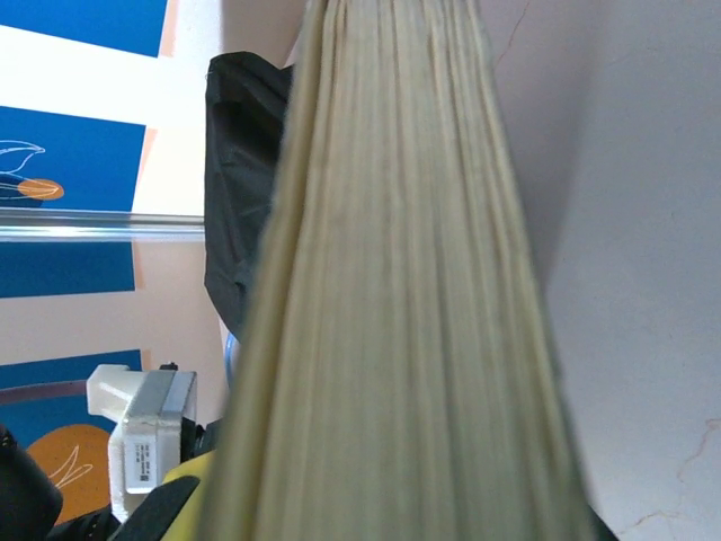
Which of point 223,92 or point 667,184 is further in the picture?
point 223,92

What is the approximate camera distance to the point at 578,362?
0.730 ft

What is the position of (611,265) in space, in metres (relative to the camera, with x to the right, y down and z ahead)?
(0.120, -0.002, 0.207)

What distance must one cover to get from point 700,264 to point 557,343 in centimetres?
7.6

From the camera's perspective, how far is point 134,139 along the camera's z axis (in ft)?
2.082

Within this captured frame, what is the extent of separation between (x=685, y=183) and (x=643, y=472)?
5.07 inches

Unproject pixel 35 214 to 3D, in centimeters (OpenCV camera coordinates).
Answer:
(-54.5, -9.2, 74.1)

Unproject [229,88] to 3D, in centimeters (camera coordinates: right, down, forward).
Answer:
(-10.6, -15.0, 36.6)

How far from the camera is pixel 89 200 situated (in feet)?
2.451

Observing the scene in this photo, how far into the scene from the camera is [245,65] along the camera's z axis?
367 millimetres

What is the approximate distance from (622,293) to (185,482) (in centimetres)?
20.4

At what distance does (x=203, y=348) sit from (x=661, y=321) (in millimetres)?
755

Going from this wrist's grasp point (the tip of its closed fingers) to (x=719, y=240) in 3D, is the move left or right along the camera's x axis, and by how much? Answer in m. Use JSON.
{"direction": "right", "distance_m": 0.140}

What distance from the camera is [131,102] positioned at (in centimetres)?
56.9

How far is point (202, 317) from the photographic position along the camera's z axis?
83.0cm

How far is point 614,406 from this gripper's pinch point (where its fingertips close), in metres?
0.168

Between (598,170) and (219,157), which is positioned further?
(219,157)

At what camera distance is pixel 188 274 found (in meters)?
0.850

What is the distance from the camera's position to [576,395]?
0.223 meters

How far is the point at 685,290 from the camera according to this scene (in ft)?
0.595

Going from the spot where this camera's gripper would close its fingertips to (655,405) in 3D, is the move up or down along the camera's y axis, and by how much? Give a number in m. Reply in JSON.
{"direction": "down", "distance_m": 0.026}

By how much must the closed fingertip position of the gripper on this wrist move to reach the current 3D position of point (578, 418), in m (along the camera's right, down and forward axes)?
(0.111, 0.042, 0.129)

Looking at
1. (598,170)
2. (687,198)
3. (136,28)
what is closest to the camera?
(687,198)

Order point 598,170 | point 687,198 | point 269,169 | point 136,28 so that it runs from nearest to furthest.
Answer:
point 687,198 < point 598,170 < point 269,169 < point 136,28

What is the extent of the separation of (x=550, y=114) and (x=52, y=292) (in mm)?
798

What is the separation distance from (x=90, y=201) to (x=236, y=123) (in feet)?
1.714

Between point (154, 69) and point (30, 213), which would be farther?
point (30, 213)
